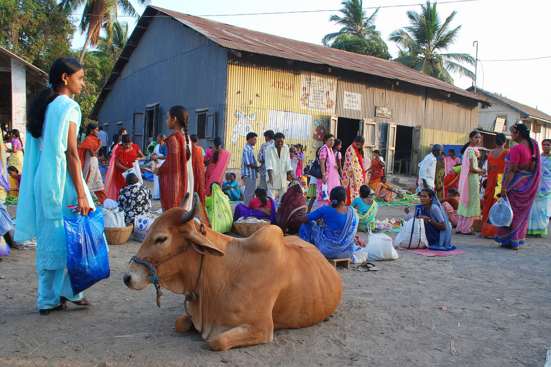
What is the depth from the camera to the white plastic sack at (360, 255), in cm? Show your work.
Edges: (358, 245), (358, 263)
Real size parallel to the image plane ≈ 25.0 cm
Apparent size = 263 - 245 = 18 px
Focal length ≈ 380 px
Depth = focal length × real size / apparent size = 380 × 25.0 / 18 = 527.8 cm
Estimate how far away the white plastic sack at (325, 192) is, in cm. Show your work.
Edges: (323, 183), (325, 200)
Real size parallel to the image plane ≈ 35.5 cm
Apparent size = √((325 - 323)² + (200 - 183)²) = 17 px
Depth = focal length × real size / apparent size = 380 × 35.5 / 17 = 793.5 cm
